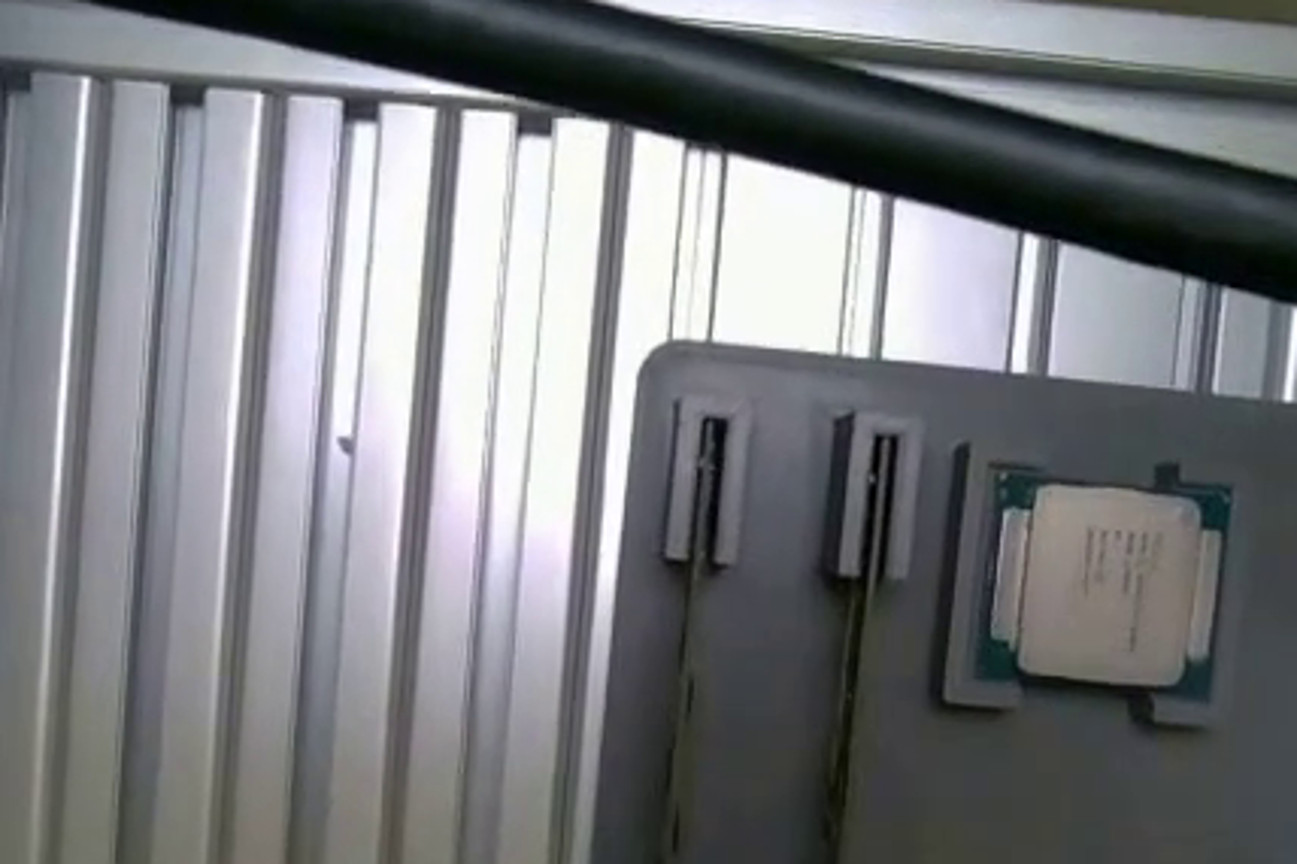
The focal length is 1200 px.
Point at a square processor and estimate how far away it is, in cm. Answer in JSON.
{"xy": [1104, 577], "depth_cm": 25.8}
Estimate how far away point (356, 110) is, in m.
0.278
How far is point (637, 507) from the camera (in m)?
0.272
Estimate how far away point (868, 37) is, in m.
0.274
